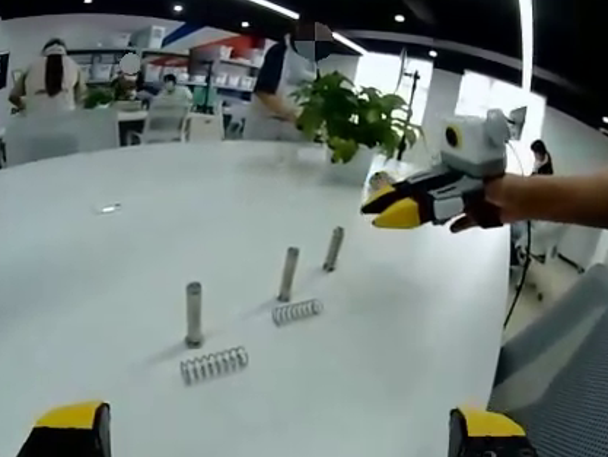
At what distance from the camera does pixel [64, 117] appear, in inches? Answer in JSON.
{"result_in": 31.3}
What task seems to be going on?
Handling metal pins and springs with grippers
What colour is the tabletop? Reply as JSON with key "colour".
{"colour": "white"}
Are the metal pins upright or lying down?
The three metal pins are standing upright on the table.
